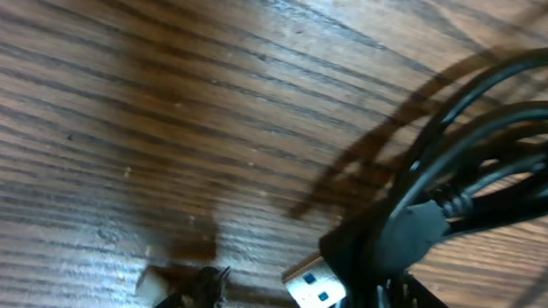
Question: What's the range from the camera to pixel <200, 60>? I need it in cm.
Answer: I'd say 9.0 centimeters.

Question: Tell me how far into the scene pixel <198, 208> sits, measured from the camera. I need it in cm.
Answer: Maybe 10.1 centimeters.

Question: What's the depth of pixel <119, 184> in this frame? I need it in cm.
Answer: Looks like 9.6 centimeters.

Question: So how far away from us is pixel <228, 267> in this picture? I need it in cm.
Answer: The camera is 10.8 centimeters from pixel <228, 267>.

